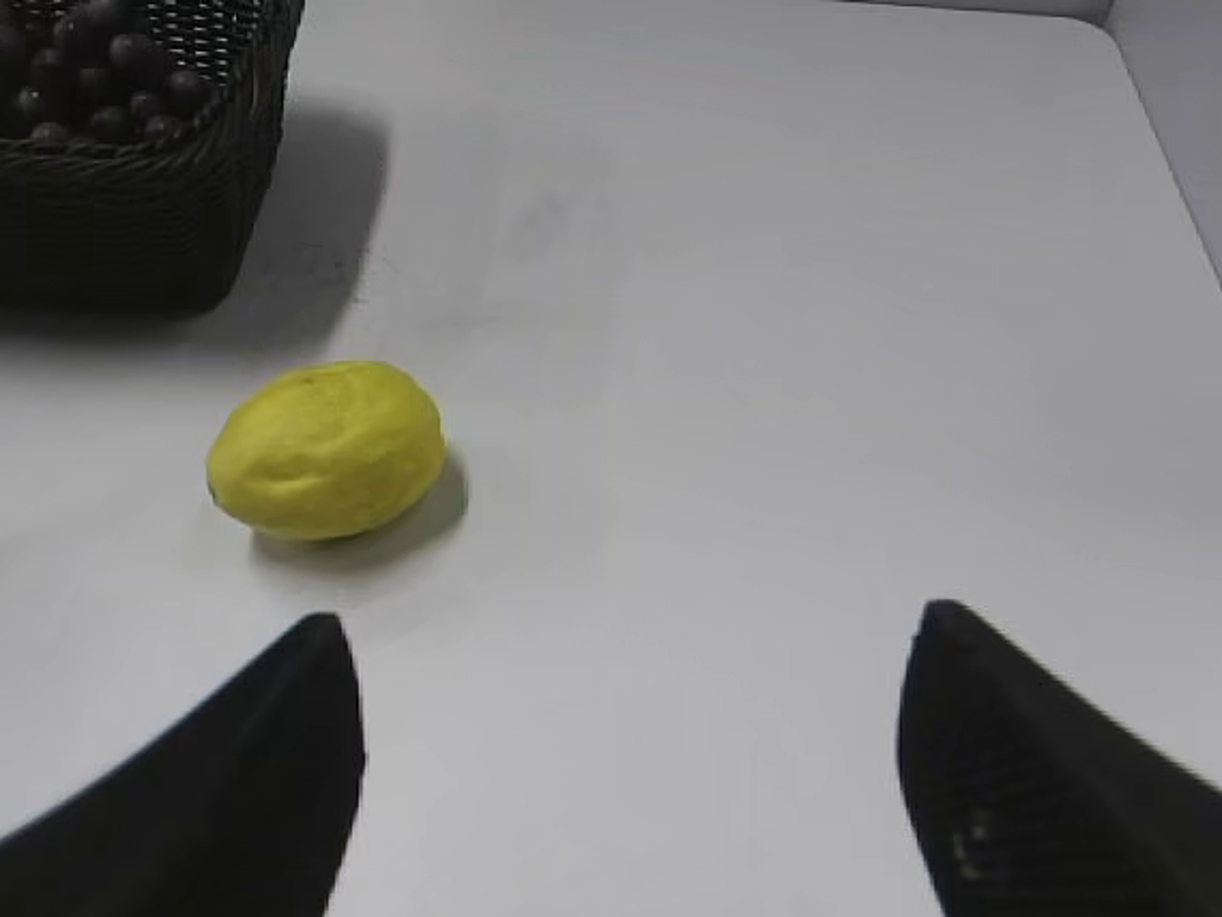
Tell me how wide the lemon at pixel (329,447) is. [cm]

8.1 cm

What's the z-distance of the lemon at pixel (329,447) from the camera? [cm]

35.9 cm

